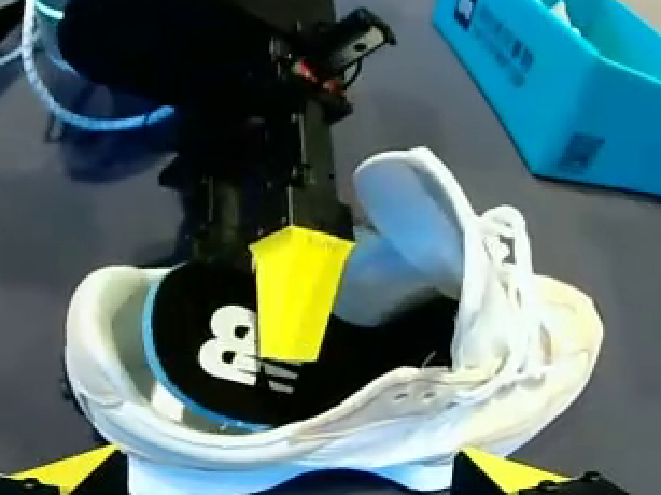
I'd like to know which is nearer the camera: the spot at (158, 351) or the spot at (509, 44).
The spot at (158, 351) is closer.

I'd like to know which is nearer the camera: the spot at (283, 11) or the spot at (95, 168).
The spot at (283, 11) is closer.

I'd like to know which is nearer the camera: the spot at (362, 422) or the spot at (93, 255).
The spot at (362, 422) is closer.

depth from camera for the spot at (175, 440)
14.1 centimeters.

